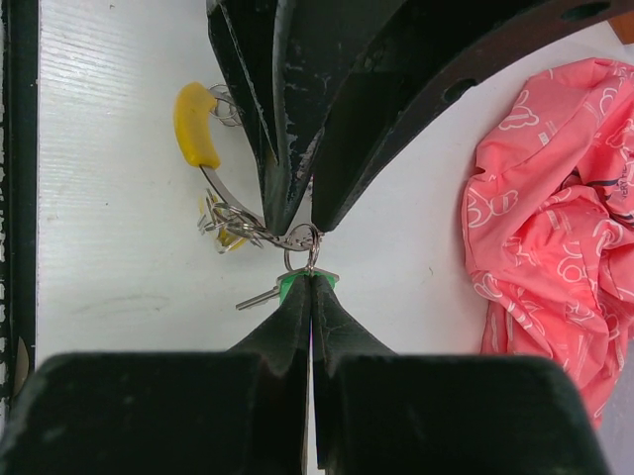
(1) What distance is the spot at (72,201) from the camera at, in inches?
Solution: 8.5
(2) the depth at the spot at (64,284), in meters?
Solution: 0.220
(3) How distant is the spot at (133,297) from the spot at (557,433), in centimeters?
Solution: 24.8
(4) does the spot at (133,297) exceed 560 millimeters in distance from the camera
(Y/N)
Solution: N
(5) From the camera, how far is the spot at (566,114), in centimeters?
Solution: 33.3
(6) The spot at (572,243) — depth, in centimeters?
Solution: 35.9
